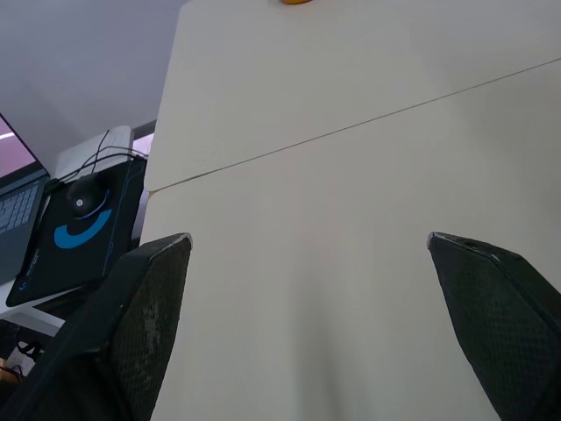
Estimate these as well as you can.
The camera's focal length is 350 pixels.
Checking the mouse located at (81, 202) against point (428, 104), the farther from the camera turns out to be the mouse located at (81, 202).
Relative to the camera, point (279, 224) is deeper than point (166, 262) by 15 cm.
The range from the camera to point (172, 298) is 8 cm.
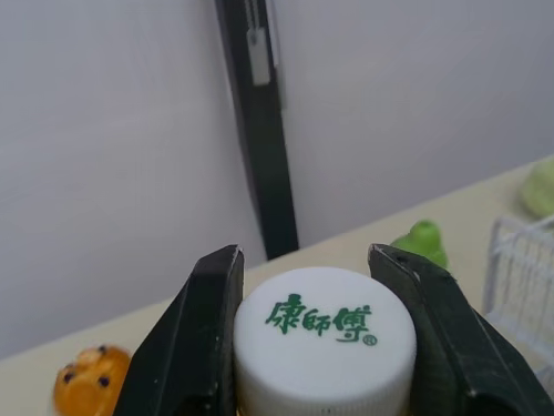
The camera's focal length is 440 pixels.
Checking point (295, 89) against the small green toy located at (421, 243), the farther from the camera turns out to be point (295, 89).
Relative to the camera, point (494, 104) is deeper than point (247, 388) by 81 cm.
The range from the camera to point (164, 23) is 61 cm.
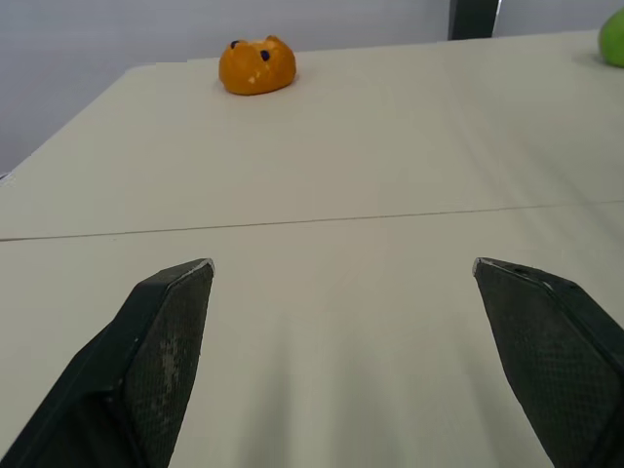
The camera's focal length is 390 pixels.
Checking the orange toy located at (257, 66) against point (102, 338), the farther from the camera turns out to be the orange toy located at (257, 66).
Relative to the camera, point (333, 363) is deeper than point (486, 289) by 6 cm.
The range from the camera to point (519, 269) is 9 cm.
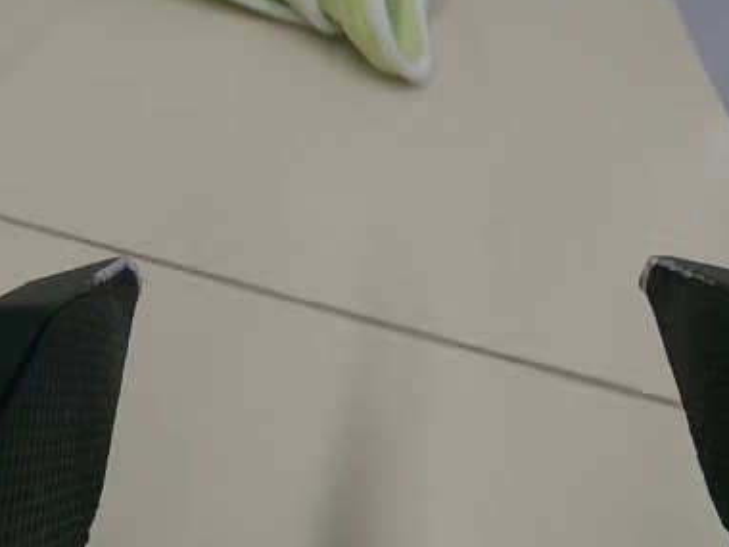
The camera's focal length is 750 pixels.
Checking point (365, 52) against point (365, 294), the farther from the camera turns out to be point (365, 52).
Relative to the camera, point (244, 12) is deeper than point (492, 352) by 12 cm.
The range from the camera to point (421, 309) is 25 cm.
